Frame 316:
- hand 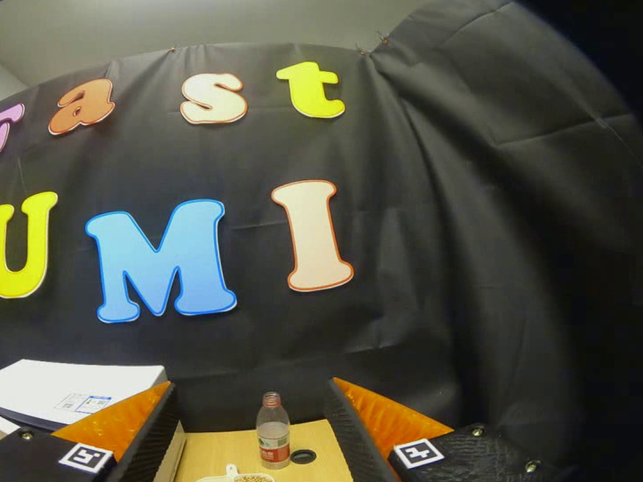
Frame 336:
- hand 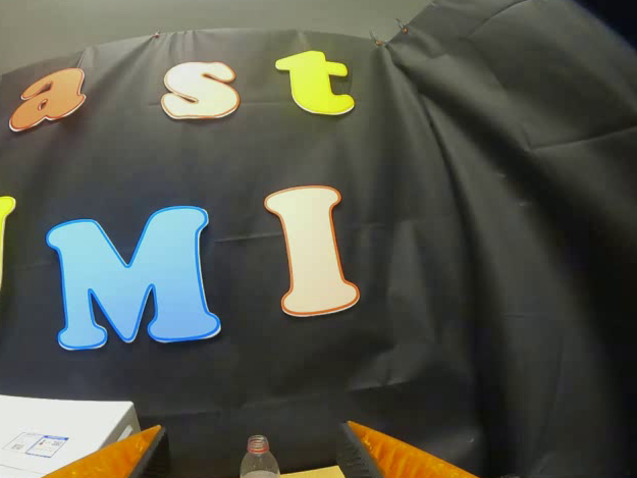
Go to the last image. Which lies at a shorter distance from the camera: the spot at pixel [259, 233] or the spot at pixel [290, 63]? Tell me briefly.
the spot at pixel [259, 233]

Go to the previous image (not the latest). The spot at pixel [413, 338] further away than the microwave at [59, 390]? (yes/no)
yes

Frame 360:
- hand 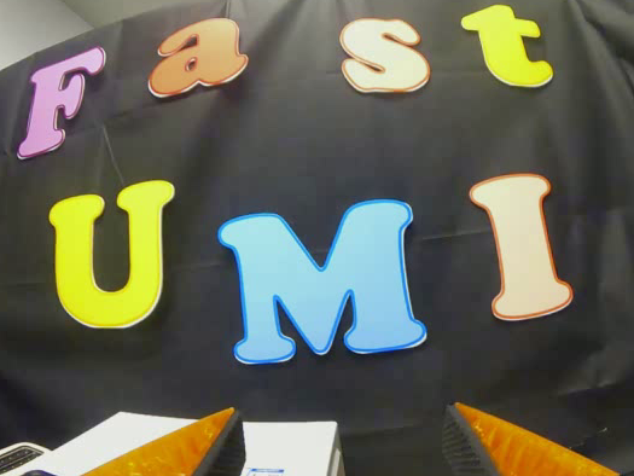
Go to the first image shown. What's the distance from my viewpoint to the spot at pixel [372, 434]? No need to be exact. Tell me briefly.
About 9 centimeters from the camera.

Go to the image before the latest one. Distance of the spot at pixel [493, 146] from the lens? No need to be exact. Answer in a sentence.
It's roughly 64 centimeters from the lens.

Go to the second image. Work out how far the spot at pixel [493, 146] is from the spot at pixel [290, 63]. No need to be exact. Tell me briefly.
Estimated: 57 centimeters.

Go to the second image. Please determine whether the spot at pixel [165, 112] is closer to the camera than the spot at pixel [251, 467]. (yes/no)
no

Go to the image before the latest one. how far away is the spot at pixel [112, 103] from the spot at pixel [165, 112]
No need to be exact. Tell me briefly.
About 14 centimeters apart.

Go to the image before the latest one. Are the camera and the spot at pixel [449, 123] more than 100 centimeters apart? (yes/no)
no

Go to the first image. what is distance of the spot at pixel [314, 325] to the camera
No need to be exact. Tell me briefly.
Around 66 centimeters.

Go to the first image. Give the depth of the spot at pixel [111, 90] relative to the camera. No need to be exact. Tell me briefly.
Around 56 centimeters.

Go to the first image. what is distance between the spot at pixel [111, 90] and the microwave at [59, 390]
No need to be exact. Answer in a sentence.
It's about 90 centimeters.

